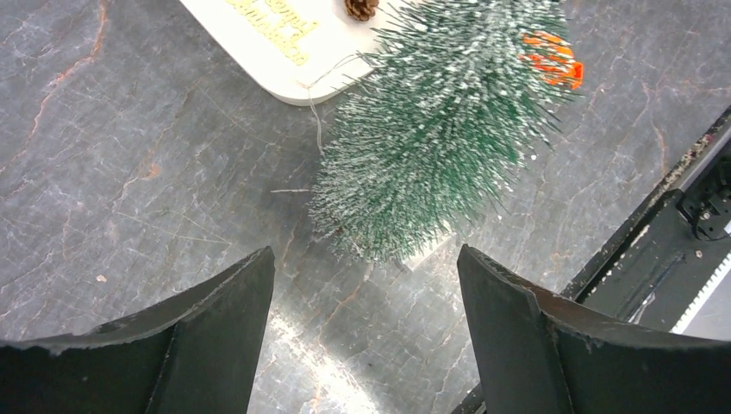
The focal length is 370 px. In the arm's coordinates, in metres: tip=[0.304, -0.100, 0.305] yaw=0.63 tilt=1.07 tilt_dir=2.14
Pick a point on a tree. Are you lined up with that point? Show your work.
Tree: pixel (442, 118)
Spot straight below the gripper: (339, 270)
Error right in the image ≈ 0.037 m
Error up in the image ≈ 0.064 m
Image right, in the arm's axes = (cos(yaw), sin(yaw)) = (cos(0.63), sin(0.63)) = (0.808, 0.589)
Image up, in the arm's axes = (-sin(yaw), cos(yaw)) = (-0.589, 0.808)
Move = error right × image right + error up × image up = 0.037 × (0.808, 0.589) + 0.064 × (-0.589, 0.808) = (-0.008, 0.074) m
New position = tip + move = (0.304, -0.100) + (-0.008, 0.074) = (0.296, -0.026) m
Length of the move = √((-0.008)² + 0.074²) = 0.074 m
Lined up (within 0.02 m)? 0.074 ≥ 0.02, so no
